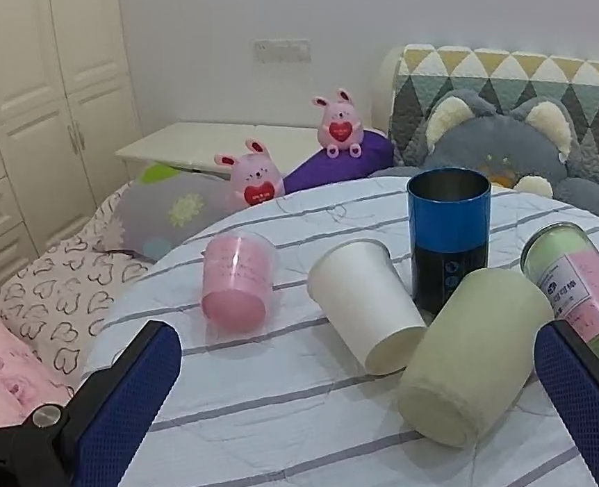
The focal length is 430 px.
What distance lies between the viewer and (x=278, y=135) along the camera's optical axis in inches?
60.50

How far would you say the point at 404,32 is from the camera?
3.854 feet

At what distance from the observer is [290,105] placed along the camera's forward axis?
154.1cm

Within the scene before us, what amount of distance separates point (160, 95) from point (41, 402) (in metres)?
1.611

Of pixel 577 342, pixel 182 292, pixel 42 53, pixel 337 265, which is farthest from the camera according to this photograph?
pixel 42 53

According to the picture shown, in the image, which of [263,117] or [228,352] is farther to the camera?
[263,117]

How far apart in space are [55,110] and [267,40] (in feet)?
3.334

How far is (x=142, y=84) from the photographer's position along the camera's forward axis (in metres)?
1.915

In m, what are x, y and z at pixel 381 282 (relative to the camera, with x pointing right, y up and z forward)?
(0.057, -0.028, 0.298)

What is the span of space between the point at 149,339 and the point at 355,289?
21.1 cm

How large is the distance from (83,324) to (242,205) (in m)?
0.614

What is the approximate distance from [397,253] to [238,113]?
1.429 meters

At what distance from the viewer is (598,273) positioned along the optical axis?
25.1 cm

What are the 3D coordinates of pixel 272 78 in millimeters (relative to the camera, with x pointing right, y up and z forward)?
(-111, 611, 1521)

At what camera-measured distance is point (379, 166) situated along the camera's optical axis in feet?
3.432

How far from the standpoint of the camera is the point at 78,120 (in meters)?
1.747

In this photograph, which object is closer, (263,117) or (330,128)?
(330,128)

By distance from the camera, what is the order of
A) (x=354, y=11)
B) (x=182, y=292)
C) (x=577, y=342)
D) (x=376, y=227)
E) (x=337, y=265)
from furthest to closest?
(x=354, y=11), (x=376, y=227), (x=182, y=292), (x=337, y=265), (x=577, y=342)

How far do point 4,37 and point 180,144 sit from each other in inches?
36.74

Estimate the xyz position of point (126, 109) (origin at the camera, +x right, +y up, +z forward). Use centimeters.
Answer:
(-89.1, 64.6, 196.2)

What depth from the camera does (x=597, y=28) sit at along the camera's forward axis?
0.851 m

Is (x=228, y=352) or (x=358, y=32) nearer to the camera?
(x=228, y=352)

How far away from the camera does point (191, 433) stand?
269 mm
